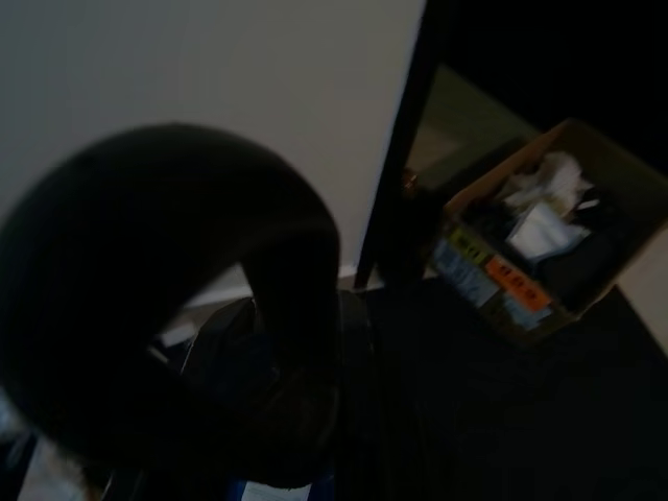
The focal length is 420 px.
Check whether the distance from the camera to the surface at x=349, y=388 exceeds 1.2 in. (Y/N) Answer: Y
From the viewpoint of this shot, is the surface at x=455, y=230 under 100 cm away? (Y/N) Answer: Y
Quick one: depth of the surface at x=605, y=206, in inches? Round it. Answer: Close to 35 in.
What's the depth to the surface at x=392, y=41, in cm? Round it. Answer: 41 cm from the camera.
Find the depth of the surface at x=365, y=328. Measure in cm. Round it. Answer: I'd say 8 cm.
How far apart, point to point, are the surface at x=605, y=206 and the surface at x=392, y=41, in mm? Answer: It's about 703 mm.
